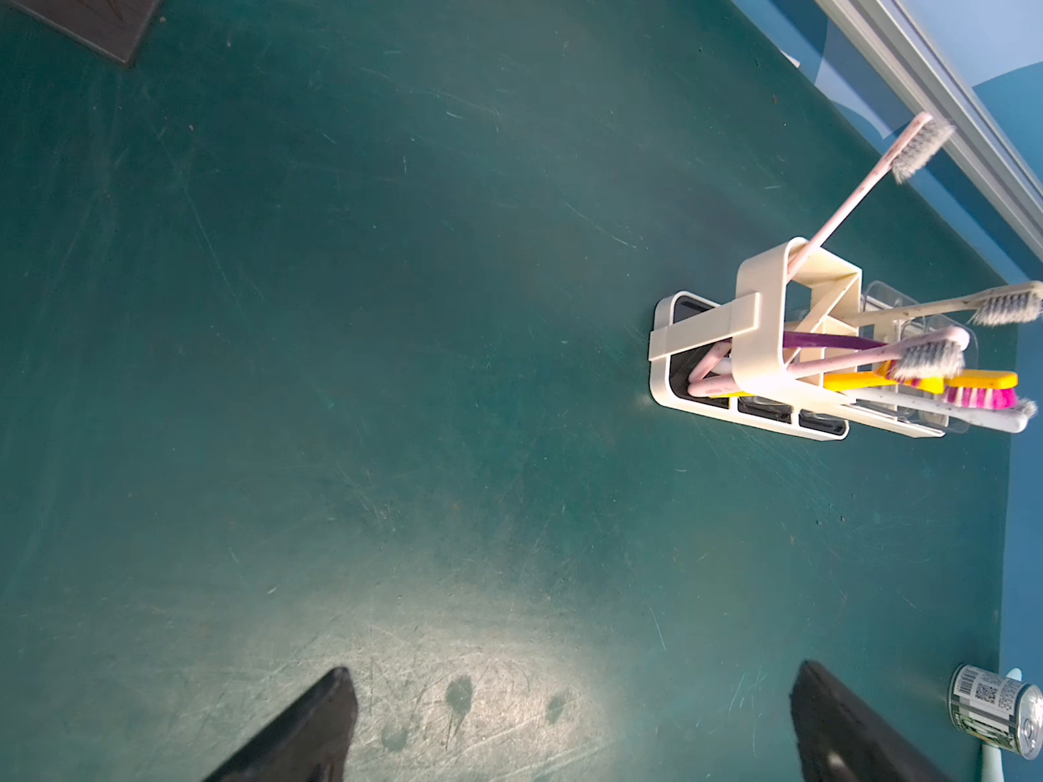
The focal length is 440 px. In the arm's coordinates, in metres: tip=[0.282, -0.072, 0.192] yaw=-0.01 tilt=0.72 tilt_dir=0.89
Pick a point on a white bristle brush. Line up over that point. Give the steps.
White bristle brush: at (927, 131)
Spot straight below the gripper: (424, 541)
Error right in the picture ~ 0.172 m
Error up in the picture ~ 0.174 m
Picture right, in the arm's axes = (cos(yaw), sin(yaw)) = (cos(-0.01), sin(-0.01)) = (1.000, -0.010)
Picture up, in the arm's axes = (-sin(yaw), cos(yaw)) = (0.010, 1.000)
Move = error right * picture right + error up * picture up = 0.172 * (1.000, -0.010) + 0.174 * (0.010, 1.000) = (0.174, 0.172) m
New position = tip + move = (0.282, -0.072) + (0.174, 0.172) = (0.456, 0.100) m
Distance to move = sqrt(0.174**2 + 0.172**2) = 0.245 m
Lined up before moving (within 0.02 m)? 0.245 >= 0.02, so no
